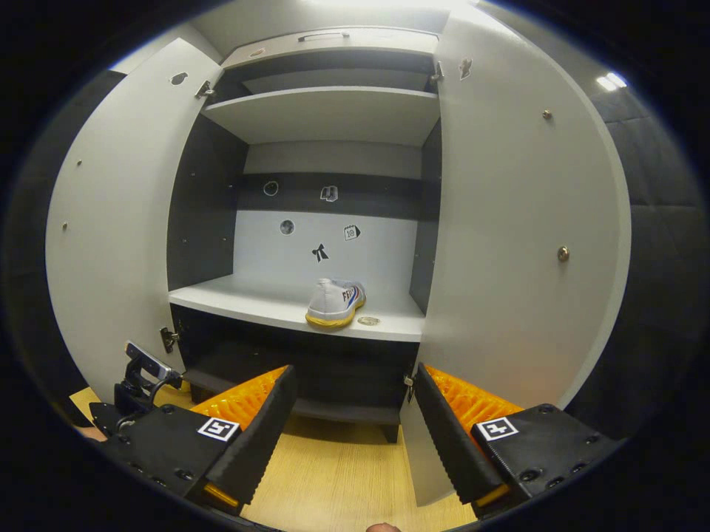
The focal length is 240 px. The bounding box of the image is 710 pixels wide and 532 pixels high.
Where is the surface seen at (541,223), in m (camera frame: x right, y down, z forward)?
(0.113, -0.030, 0.109)

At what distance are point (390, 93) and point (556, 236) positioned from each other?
401 mm

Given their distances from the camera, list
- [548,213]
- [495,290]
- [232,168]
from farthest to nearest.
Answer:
[232,168] > [495,290] > [548,213]

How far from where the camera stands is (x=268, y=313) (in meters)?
0.35

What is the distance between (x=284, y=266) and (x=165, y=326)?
1.150ft

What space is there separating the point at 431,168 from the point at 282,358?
1.928 feet

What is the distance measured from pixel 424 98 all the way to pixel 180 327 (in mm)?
689

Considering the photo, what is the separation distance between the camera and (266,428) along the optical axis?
77mm

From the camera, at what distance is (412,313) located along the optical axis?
0.42 metres

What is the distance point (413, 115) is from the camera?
38.5cm

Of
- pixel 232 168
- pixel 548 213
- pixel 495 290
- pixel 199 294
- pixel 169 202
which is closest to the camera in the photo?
pixel 548 213

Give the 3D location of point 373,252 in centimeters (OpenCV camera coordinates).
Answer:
(4.7, -3.9, 59.1)

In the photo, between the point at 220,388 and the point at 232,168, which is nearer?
the point at 220,388

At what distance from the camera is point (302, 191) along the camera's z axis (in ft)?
1.89

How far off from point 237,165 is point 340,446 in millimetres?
799

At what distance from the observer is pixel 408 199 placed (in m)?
0.57

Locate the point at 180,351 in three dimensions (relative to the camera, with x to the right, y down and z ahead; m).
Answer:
(-0.363, 0.198, 0.364)

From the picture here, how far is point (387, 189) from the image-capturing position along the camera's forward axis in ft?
1.86

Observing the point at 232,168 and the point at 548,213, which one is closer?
the point at 548,213

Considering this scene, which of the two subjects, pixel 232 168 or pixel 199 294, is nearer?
pixel 199 294

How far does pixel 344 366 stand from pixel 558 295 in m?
0.51

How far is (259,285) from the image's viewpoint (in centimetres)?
53.9

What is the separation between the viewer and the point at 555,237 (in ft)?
0.32
